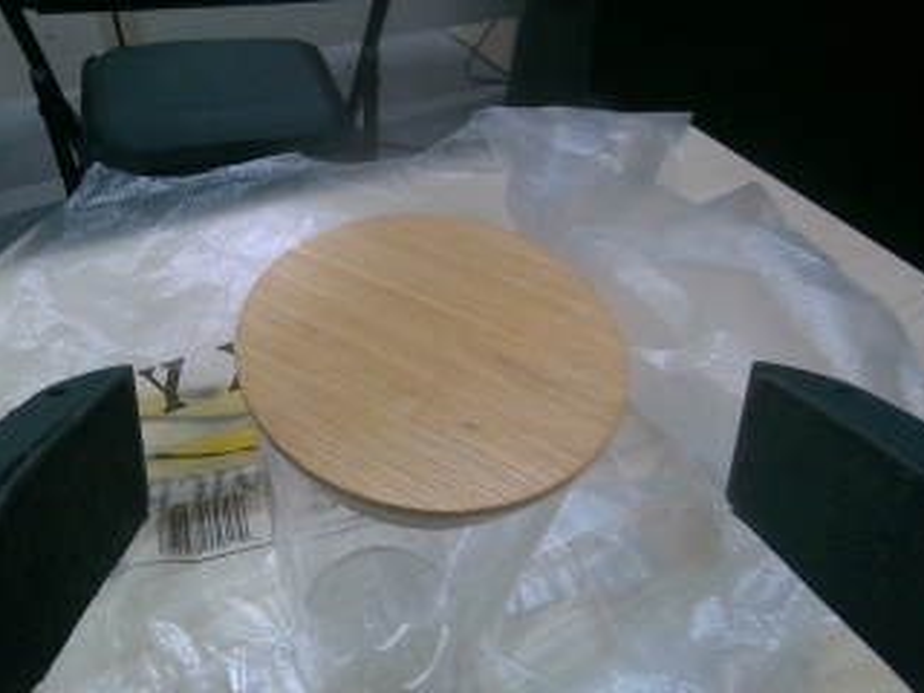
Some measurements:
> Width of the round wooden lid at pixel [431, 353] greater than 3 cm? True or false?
true
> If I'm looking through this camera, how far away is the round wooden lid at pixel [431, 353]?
0.107 m
